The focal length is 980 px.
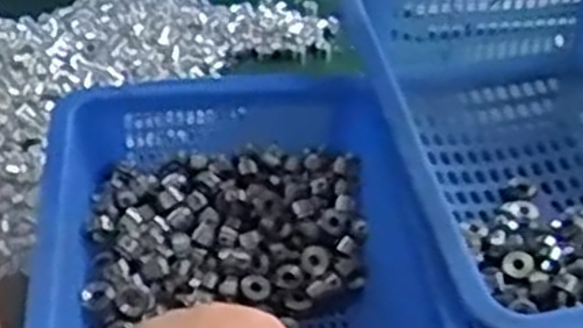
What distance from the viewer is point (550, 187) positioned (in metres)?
0.739

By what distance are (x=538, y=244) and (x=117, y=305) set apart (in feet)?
0.880

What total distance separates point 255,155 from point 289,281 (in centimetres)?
9.4

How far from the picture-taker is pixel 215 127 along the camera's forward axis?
0.692m

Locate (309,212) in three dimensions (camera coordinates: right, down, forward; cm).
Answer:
(1.2, 3.3, 66.0)

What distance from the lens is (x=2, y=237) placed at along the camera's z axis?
0.669 metres

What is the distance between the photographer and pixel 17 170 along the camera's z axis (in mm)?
711

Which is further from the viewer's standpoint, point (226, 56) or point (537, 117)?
point (226, 56)

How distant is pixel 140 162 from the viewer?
68.0cm

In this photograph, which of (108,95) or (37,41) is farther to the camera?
(37,41)

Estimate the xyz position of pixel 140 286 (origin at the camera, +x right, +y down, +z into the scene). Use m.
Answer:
(-0.089, 0.073, 0.586)

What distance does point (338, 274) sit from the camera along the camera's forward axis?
64.3 centimetres

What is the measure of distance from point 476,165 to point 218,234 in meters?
0.223

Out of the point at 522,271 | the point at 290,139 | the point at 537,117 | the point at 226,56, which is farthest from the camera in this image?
the point at 226,56

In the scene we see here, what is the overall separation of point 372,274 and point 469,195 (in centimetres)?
12.6

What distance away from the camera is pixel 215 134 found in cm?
69.4

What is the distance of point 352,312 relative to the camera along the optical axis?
64.9 centimetres

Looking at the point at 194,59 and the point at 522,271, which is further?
the point at 194,59

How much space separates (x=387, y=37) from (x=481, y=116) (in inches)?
3.88

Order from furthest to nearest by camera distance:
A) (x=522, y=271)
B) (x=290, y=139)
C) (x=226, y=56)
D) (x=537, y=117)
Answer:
(x=226, y=56) > (x=537, y=117) > (x=290, y=139) > (x=522, y=271)

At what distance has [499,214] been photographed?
0.694m

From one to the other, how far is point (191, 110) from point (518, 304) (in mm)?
253

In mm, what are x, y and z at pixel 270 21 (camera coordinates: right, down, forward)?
(-19, -130, 890)
